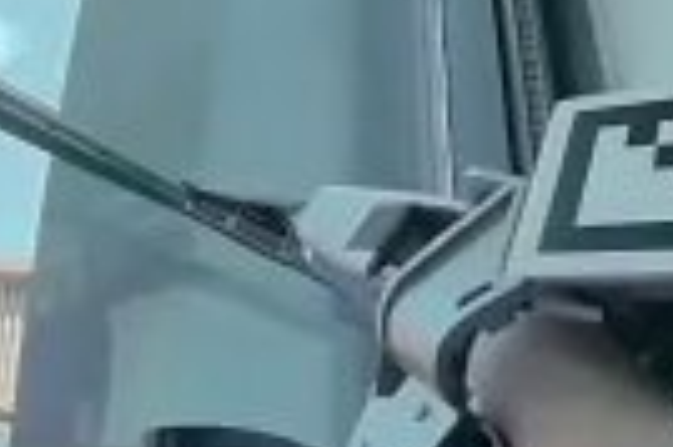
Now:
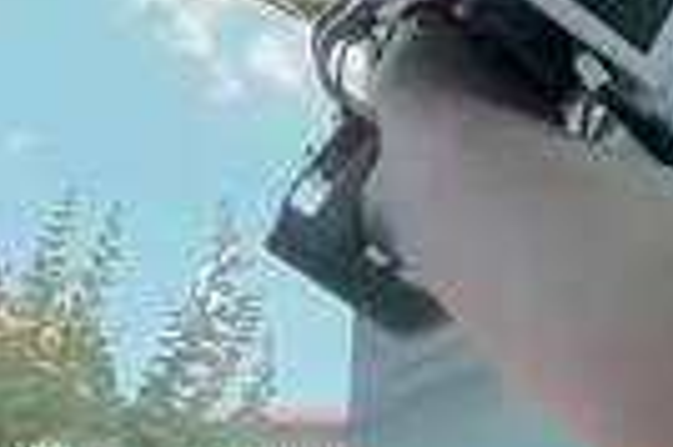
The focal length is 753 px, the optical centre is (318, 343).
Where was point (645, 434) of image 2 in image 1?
moved
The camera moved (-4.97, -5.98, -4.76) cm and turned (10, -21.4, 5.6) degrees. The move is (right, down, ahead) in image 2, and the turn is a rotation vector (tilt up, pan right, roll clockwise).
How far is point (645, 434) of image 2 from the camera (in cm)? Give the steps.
Same point in image 1: it moved, so can't triangulate
Estimated depth ≈ 16.2 cm
